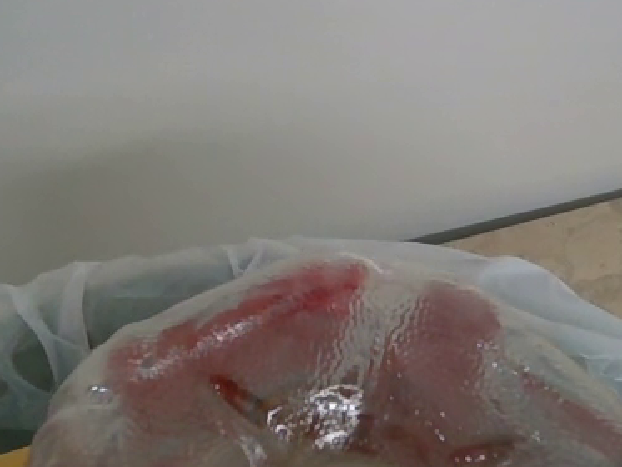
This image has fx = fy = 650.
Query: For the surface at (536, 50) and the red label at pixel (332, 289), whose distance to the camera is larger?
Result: It would be the surface at (536, 50).
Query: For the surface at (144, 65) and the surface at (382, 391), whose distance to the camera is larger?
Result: It would be the surface at (144, 65).
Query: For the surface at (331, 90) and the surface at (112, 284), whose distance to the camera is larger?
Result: It would be the surface at (331, 90).
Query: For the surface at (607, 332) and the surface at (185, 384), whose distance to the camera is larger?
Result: It would be the surface at (607, 332).
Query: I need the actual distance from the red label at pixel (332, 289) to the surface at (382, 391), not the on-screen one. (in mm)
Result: I get 14 millimetres.
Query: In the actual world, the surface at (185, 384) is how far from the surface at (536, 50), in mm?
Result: Around 378 millimetres, point to point.
